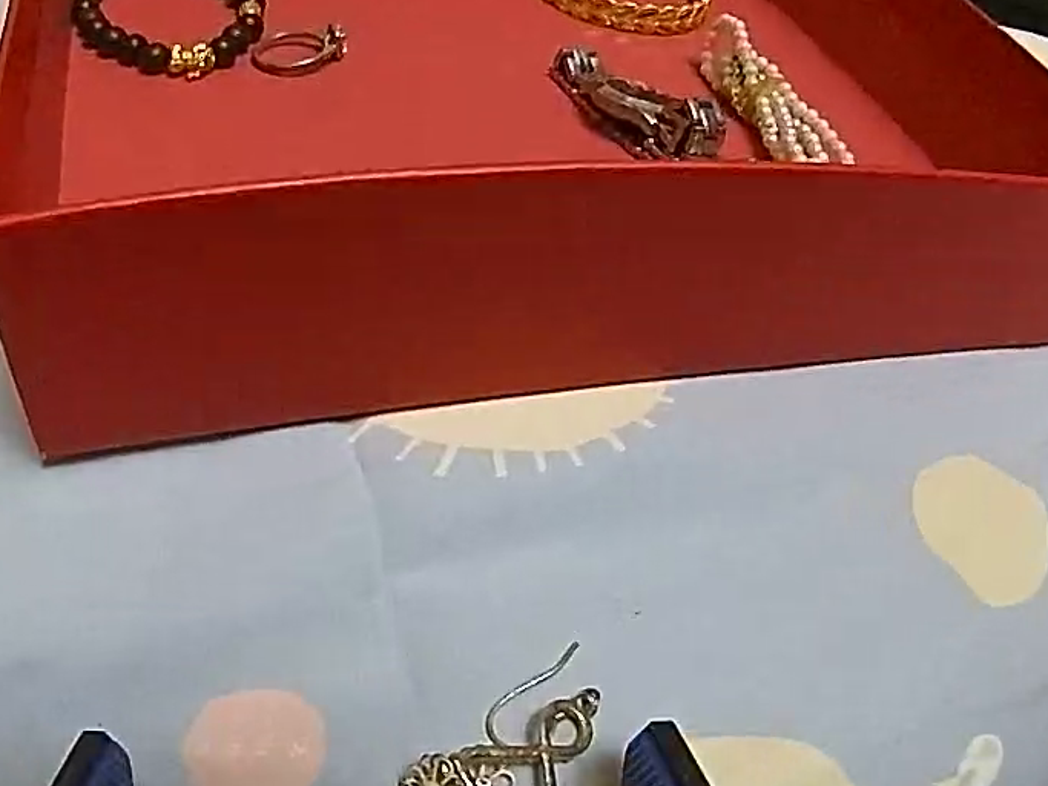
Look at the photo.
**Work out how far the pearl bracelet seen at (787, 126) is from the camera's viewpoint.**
The pearl bracelet seen at (787, 126) sits about 21.2 centimeters away.

